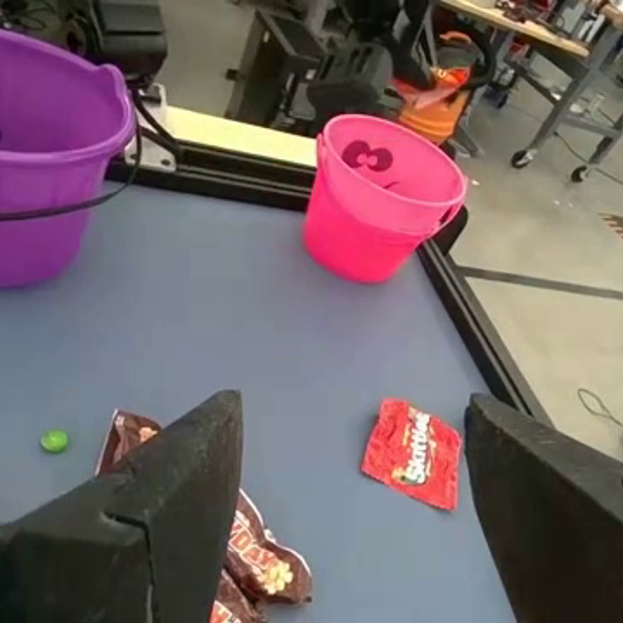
Going by the photo, to move the dark brown candy near column 269, row 568 to where the red candy wrapper near column 411, row 459 is, would you go right or left?
a: right
b: left
Answer: a
To drag the dark brown candy near column 269, row 568 across to the red candy wrapper near column 411, row 459, does it go up or down in the image?
a: down
b: up
Answer: b
Is the red candy wrapper near column 411, row 459 narrower than a width of 15 centimetres?
a: No
b: Yes
Answer: b
